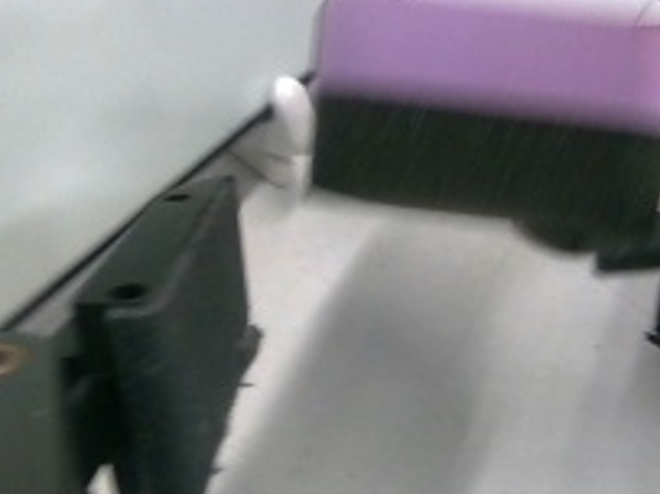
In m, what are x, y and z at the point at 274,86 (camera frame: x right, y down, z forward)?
(-0.015, -0.046, 0.210)

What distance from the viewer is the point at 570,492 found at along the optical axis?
0.203 meters

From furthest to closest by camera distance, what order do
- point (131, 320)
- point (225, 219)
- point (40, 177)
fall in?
1. point (40, 177)
2. point (225, 219)
3. point (131, 320)

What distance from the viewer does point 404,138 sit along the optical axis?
5.15 inches

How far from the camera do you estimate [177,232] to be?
9.6 cm

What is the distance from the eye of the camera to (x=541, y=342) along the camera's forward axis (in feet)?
0.768

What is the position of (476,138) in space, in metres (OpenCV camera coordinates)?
(0.027, -0.020, 0.128)

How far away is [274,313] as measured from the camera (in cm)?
20.4

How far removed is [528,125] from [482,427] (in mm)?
112

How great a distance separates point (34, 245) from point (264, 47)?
0.293 ft

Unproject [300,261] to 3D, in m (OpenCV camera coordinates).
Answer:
(-0.008, 0.005, 0.219)

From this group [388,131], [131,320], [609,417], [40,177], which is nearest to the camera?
[131,320]

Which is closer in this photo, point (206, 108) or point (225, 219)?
point (225, 219)

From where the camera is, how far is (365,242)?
0.232m

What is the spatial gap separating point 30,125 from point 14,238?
23mm

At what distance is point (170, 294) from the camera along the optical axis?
3.24 inches

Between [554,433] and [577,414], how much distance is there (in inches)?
0.53

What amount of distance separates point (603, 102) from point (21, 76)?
0.365 ft

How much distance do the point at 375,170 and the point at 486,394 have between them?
4.24 inches

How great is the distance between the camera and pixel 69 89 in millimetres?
156

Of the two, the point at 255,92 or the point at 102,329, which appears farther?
the point at 255,92

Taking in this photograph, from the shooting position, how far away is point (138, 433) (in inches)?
3.30

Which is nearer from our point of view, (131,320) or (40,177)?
(131,320)
